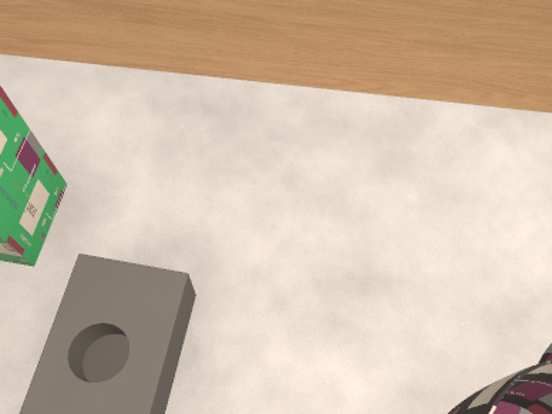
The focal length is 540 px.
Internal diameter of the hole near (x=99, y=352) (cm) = 2.7
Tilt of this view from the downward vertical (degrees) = 26
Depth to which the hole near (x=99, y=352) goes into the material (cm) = 2.3
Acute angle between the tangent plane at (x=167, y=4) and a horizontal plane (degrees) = 0
